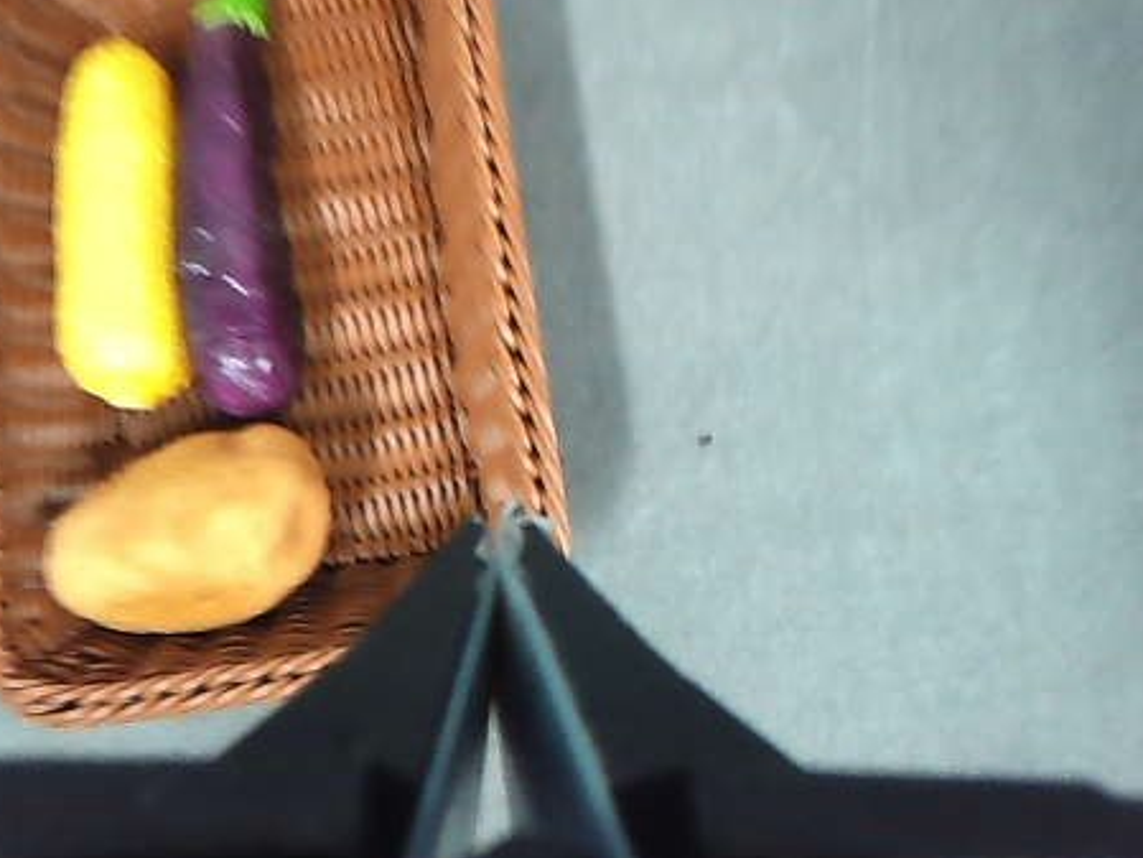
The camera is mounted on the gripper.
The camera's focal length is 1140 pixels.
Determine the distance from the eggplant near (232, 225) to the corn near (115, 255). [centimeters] Just about 4.0cm.
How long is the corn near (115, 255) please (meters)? Somewhere around 0.132m.
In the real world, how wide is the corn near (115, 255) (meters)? Around 0.042m, I'd say.
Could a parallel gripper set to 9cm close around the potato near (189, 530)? Yes.
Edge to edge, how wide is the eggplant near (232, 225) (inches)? Around 1.3in across.
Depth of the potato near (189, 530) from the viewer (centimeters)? Estimated at 34.2cm.
